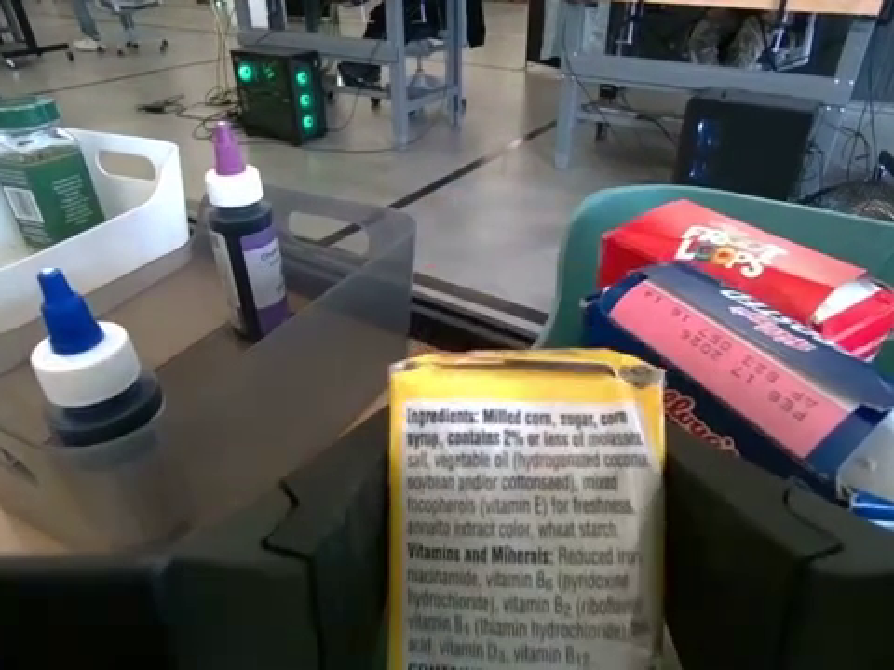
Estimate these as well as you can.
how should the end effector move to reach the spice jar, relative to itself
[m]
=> 0.30 meters to the left, 0.03 meters up, 0.32 meters forward
